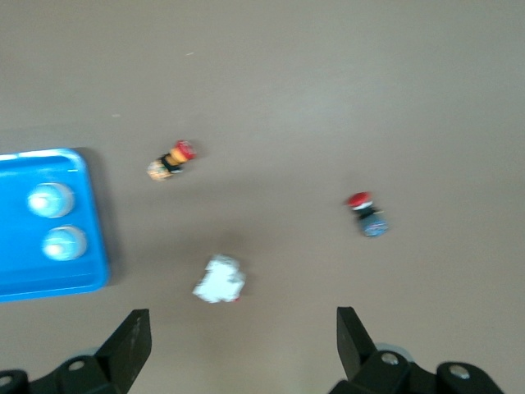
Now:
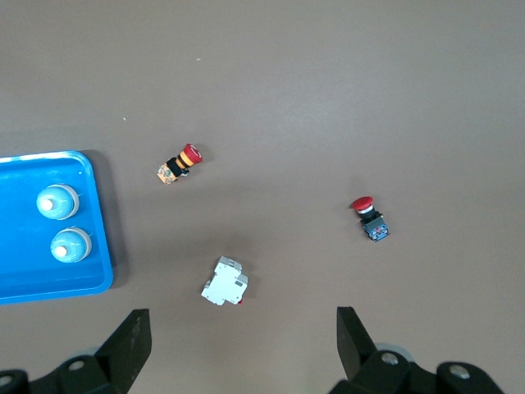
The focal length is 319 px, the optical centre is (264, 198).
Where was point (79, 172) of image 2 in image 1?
[72, 170]
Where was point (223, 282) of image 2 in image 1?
[219, 280]
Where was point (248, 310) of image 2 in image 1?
[245, 308]
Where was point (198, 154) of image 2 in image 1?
[190, 151]
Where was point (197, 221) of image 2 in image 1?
[191, 218]
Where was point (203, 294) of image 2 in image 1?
[199, 292]
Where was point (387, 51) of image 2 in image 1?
[383, 43]
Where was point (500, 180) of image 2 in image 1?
[500, 175]
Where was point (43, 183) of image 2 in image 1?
[34, 181]
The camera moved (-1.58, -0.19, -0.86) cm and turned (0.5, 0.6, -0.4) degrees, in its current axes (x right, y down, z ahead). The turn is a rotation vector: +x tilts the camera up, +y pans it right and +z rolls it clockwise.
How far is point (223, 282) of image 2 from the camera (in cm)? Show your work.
Match in image 1: (219, 280)
Lens distortion: small
Corrected for the turn = (219, 280) rotated by (-0.5, -0.6, 0.4) degrees = (215, 283)
Parallax in x = 215 - 223 = -8 px, too small to triangulate
Depth by eye ≈ 57.5 cm
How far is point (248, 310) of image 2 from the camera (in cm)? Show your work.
Match in image 1: (245, 308)
Lens distortion: small
Corrected for the turn = (245, 308) rotated by (-0.5, -0.6, 0.4) degrees = (241, 311)
Parallax in x = 241 - 248 = -7 px, too small to triangulate
Depth by eye ≈ 62.3 cm
